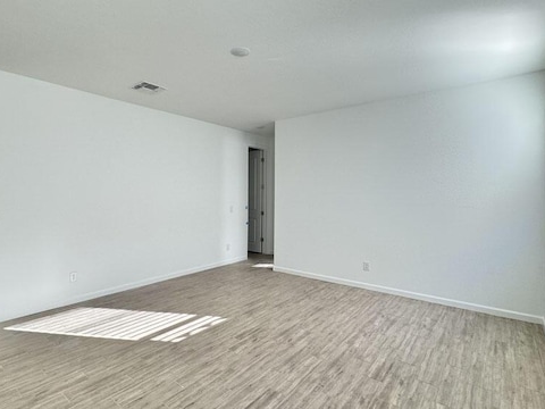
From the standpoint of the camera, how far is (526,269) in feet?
12.3

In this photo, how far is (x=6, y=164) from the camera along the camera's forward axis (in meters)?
3.12

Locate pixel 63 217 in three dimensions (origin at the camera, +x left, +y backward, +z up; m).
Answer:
(2.64, -3.61, -0.16)

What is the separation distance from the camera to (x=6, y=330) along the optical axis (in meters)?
2.90

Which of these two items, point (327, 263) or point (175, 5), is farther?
point (327, 263)

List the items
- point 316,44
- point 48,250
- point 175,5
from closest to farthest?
point 175,5
point 316,44
point 48,250

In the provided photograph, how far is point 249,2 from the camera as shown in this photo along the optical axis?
7.04ft

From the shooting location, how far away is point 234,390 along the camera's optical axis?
220cm

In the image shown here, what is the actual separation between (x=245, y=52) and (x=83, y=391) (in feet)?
10.1

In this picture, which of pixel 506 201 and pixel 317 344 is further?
pixel 506 201

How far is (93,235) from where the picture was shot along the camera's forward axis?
155 inches

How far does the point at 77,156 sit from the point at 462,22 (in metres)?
4.21

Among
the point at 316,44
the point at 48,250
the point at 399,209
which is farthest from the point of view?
the point at 399,209

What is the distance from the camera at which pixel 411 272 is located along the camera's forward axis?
4439 mm

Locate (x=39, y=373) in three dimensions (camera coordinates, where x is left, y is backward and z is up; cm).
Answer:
(184, -224, -132)

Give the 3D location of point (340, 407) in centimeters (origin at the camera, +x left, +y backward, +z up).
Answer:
(-43, -210, -134)

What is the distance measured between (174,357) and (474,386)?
7.64ft

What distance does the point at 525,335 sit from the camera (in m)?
3.38

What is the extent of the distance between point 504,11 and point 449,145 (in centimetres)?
189

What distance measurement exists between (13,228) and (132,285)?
5.76ft

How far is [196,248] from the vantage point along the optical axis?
5.52m

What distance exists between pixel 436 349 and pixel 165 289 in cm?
341

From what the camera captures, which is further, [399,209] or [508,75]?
[399,209]
